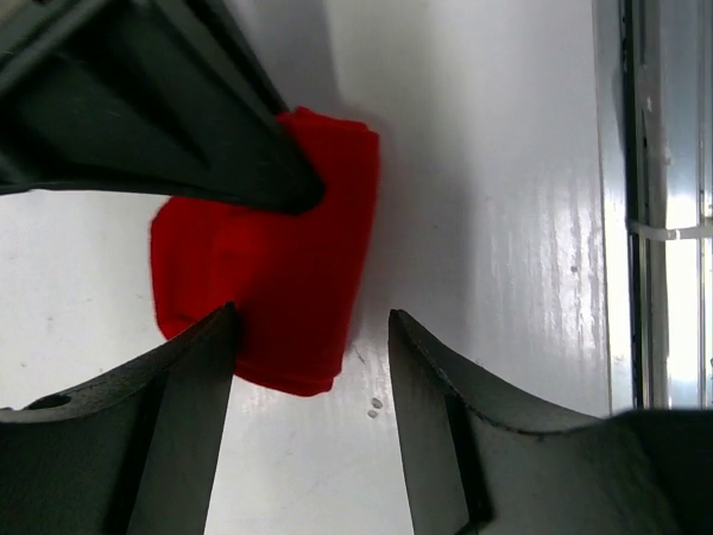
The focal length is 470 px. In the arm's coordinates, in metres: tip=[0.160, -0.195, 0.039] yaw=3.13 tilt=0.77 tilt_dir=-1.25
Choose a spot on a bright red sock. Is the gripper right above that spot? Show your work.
Bright red sock: at (289, 270)
Going straight down, the gripper lands at: (316, 314)
Offset right in the picture: about -0.008 m
Offset up in the picture: about 0.015 m
Picture right, in the arm's axes = (cos(yaw), sin(yaw)) = (cos(3.13), sin(3.13)) = (-1.000, 0.012)
Picture up, in the arm's axes = (-sin(yaw), cos(yaw)) = (-0.012, -1.000)
Move = offset right * picture right + offset up * picture up = -0.008 * (-1.000, 0.012) + 0.015 * (-0.012, -1.000) = (0.008, -0.015) m
Target = tip + move = (0.160, -0.195) + (0.008, -0.015) = (0.168, -0.210) m
Distance to move = sqrt(0.008^2 + (-0.015)^2) = 0.017 m
Lined up (within 0.02 m)? 0.017 < 0.02, so yes
